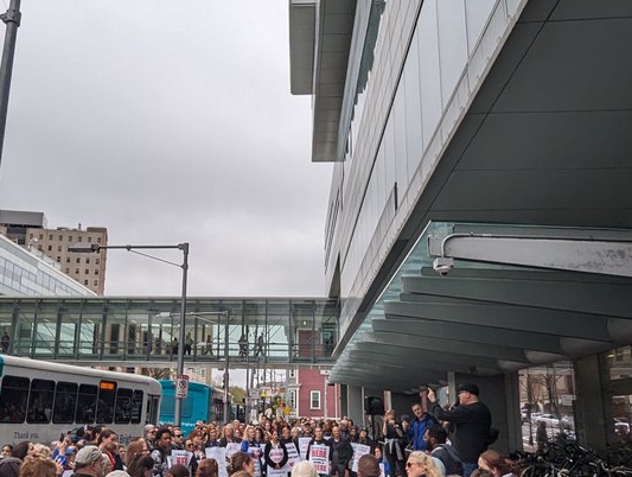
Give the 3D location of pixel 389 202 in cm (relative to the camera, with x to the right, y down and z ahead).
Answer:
(151, -76, 1551)

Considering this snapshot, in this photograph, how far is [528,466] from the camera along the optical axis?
15.4 meters

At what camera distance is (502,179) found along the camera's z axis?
9588 millimetres

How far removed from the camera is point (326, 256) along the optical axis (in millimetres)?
51152

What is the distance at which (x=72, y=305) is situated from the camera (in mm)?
50175

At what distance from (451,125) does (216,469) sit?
15.4ft

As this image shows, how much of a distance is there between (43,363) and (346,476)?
29.2ft

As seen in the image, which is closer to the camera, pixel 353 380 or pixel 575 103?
pixel 575 103

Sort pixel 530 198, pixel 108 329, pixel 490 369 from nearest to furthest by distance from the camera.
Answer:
1. pixel 530 198
2. pixel 490 369
3. pixel 108 329

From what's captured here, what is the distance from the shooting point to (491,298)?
1057 centimetres

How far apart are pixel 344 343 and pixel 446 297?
688 inches

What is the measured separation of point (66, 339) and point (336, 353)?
942 inches

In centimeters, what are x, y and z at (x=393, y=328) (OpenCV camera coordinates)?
(165, 203, 1600)

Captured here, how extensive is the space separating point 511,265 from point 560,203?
11.2 ft

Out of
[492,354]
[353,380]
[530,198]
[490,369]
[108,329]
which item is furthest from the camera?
[108,329]

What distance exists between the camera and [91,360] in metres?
50.9

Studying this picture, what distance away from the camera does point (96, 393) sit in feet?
69.8

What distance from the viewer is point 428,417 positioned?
586 inches

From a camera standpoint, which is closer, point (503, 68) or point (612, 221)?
point (503, 68)

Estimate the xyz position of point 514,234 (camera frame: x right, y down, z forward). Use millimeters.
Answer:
(1955, -29, 7388)

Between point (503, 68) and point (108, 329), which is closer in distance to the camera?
point (503, 68)

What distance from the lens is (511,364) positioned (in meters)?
21.6

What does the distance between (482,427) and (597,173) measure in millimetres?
3736
